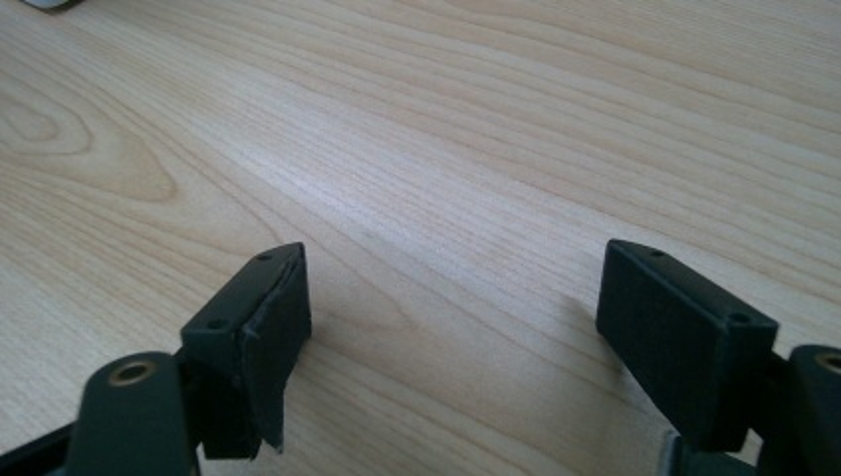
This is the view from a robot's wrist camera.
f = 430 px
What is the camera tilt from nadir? 29 degrees.
